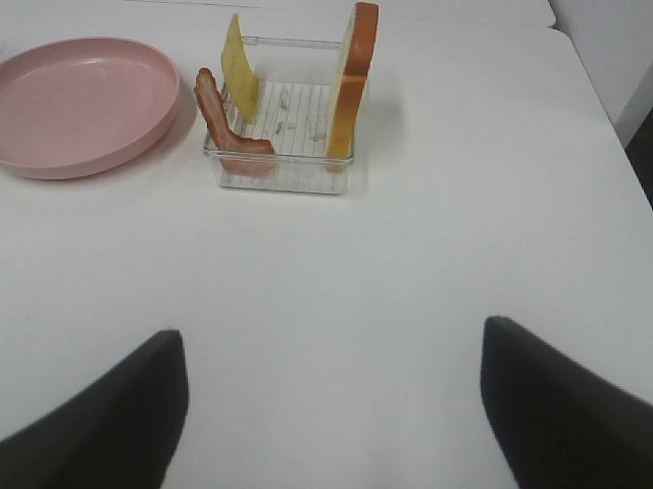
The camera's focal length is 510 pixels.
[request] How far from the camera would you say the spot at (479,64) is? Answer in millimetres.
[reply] approx. 618 millimetres
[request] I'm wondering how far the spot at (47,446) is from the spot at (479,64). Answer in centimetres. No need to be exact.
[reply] approx. 63 centimetres
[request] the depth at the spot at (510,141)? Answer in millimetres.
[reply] approx. 532 millimetres
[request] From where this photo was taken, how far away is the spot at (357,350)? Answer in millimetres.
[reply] approx. 376 millimetres
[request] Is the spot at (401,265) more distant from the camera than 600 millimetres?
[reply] no
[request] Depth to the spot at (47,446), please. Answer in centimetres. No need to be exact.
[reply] approx. 7 centimetres
